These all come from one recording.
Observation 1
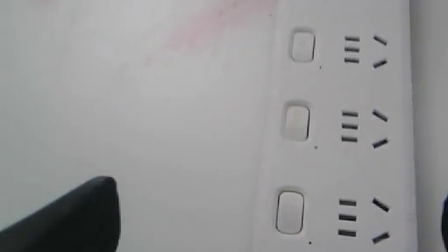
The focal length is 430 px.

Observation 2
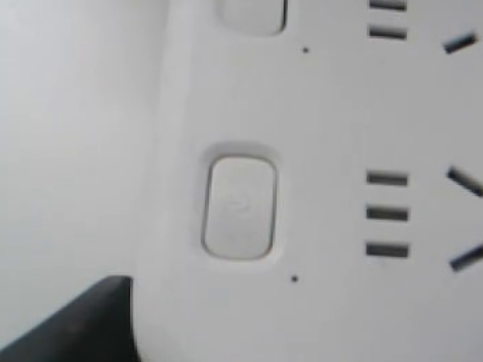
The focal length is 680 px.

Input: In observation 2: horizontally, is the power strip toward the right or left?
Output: right
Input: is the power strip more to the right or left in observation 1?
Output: right
